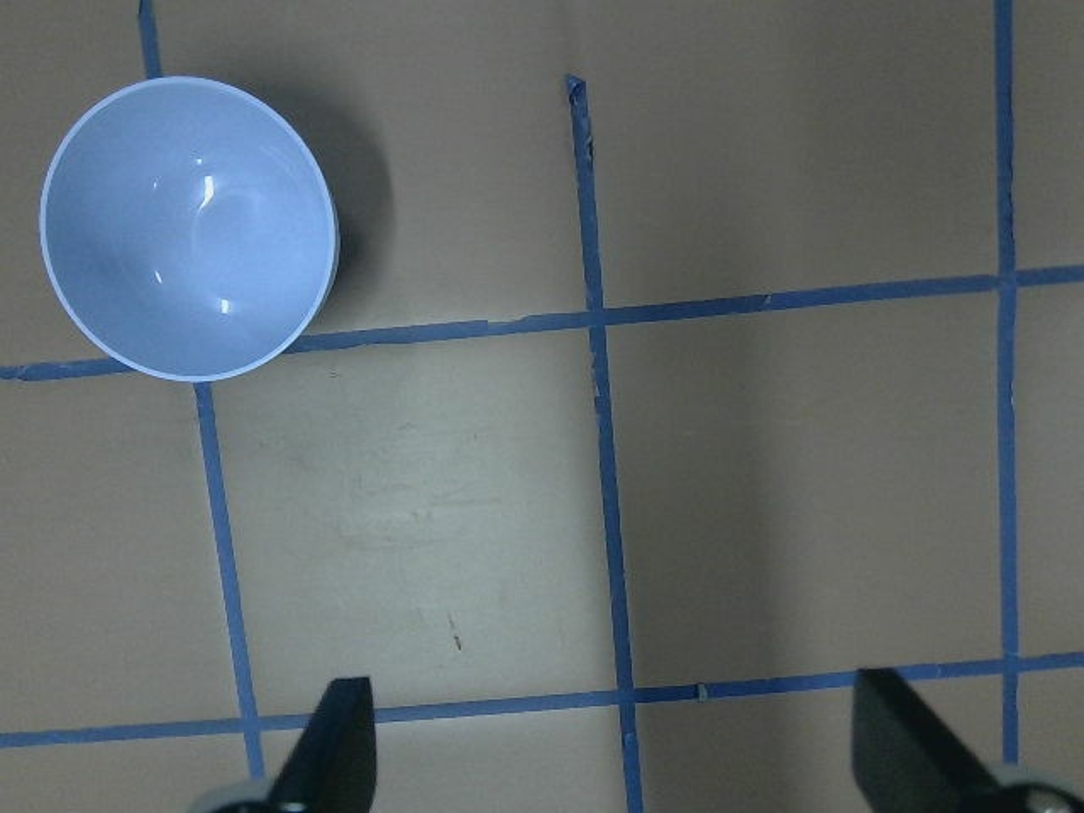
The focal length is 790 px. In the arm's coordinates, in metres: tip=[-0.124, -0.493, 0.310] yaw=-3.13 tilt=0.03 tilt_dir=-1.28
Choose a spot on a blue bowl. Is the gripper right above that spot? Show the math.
Blue bowl: at (190, 229)
Where the gripper would land: (575, 458)
Gap right in the picture ≈ -0.219 m
Gap up in the picture ≈ 0.142 m
Picture right, in the arm's axes = (cos(yaw), sin(yaw)) = (cos(-3.13), sin(-3.13)) = (-1.000, -0.012)
Picture up, in the arm's axes = (-sin(yaw), cos(yaw)) = (0.012, -1.000)
Move = gap right × picture right + gap up × picture up = -0.219 × (-1.000, -0.012) + 0.142 × (0.012, -1.000) = (0.221, -0.139) m
Target = tip + move = (-0.124, -0.493) + (0.221, -0.139) = (0.097, -0.632) m
Distance to move = √(0.221² + (-0.139)²) = 0.261 m
Lined up (within 0.02 m)? 0.261 ≥ 0.02, so no
